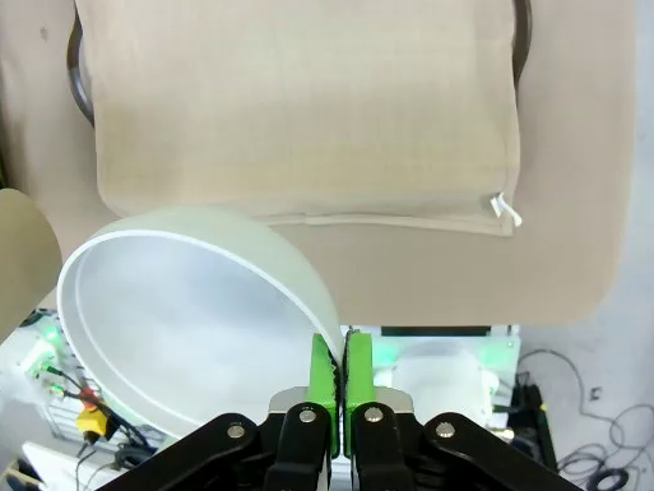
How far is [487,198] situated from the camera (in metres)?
0.41

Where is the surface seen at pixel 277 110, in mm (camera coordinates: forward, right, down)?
(400, -44, -120)

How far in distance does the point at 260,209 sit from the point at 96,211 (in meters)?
0.21

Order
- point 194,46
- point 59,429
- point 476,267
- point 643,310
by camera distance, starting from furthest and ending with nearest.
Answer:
1. point 643,310
2. point 59,429
3. point 476,267
4. point 194,46

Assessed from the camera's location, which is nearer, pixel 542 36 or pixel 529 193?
pixel 542 36

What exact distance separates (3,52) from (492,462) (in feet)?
1.98

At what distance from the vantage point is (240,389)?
19.0cm

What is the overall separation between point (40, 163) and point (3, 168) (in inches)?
2.71

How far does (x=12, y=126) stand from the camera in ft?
1.52

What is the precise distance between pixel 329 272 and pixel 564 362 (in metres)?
1.44

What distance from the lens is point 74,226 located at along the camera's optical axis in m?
0.51

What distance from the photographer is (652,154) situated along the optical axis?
45.84 inches

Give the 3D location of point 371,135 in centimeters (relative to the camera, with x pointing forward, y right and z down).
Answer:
(39.6, 3.9, -9.5)

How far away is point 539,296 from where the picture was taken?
0.44 metres

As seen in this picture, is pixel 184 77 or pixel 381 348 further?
pixel 381 348

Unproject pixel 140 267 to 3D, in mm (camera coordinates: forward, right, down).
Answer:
(171, -73, 9)

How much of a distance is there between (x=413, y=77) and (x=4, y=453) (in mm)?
3745

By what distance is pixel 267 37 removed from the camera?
0.37 metres

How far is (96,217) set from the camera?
49.4 centimetres

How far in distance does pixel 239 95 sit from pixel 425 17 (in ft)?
0.58

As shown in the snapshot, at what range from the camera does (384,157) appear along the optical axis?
0.40m

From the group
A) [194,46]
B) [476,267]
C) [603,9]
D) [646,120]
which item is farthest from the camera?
[646,120]

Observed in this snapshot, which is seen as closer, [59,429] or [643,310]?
[59,429]
